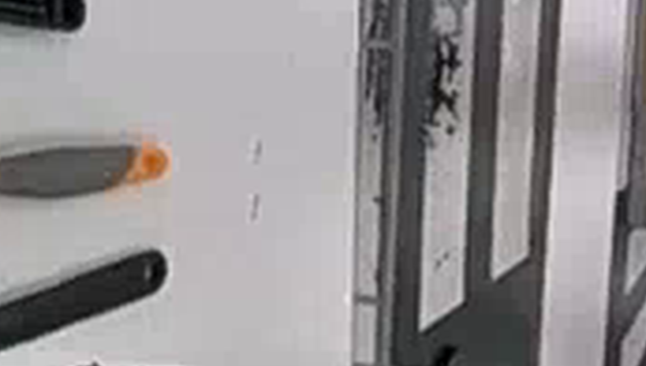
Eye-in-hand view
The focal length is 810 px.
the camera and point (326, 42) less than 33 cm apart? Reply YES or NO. NO
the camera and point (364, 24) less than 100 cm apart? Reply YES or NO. NO
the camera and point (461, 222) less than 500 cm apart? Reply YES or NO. YES
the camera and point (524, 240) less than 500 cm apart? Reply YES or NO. YES
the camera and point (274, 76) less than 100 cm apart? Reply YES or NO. YES
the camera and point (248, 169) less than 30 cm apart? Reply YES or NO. NO
